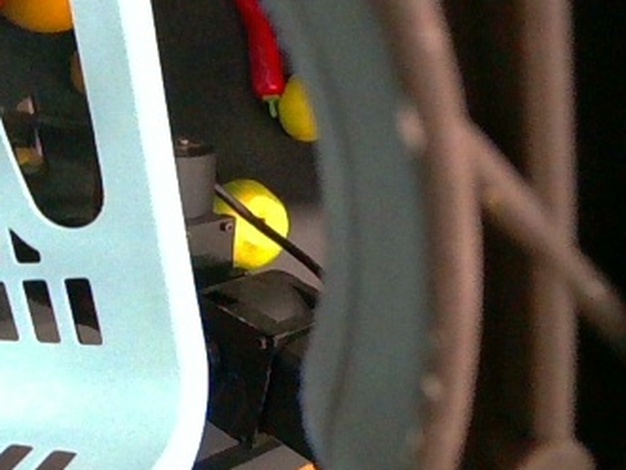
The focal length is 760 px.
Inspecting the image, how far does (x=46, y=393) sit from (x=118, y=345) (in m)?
0.034

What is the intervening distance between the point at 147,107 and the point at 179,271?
0.171ft

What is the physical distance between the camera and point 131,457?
0.757 ft

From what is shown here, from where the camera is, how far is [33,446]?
0.803 ft

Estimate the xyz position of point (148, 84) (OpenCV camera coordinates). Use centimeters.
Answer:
(-4.5, -4.2, 21.3)

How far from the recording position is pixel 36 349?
0.259m

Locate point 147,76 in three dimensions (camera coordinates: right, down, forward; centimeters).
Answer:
(-4.5, -4.3, 21.2)

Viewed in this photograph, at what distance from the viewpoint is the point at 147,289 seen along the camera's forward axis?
9.24 inches

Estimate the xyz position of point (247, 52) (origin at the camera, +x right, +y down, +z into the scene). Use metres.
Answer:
(-0.064, -0.182, 0.765)

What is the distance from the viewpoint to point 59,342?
25.6 centimetres

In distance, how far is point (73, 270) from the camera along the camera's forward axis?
24.4 centimetres

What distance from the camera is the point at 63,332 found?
253 mm

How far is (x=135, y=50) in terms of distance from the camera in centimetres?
20.7

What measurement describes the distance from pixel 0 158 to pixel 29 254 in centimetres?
3.3

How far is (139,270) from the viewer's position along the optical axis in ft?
0.765
